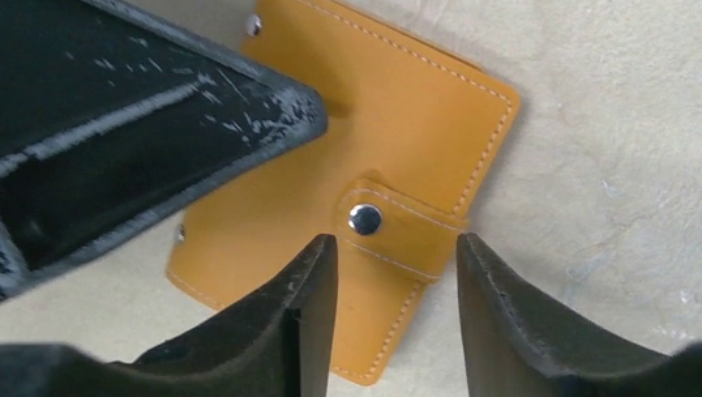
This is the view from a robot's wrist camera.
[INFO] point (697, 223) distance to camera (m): 0.16
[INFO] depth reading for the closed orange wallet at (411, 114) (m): 0.16
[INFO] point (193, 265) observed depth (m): 0.20
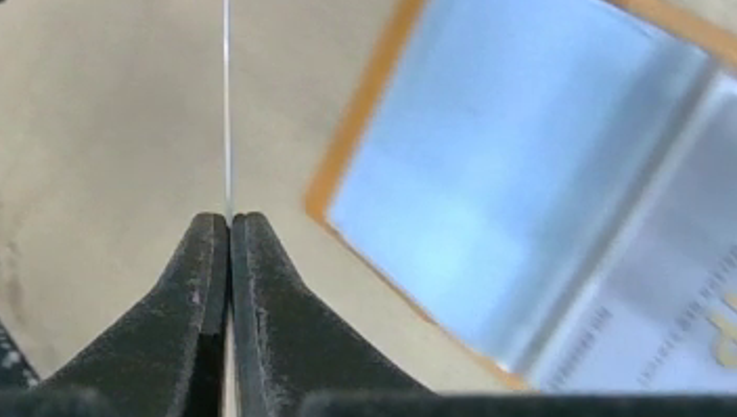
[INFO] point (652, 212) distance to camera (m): 0.22
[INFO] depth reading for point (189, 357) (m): 0.09
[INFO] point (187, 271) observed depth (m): 0.11
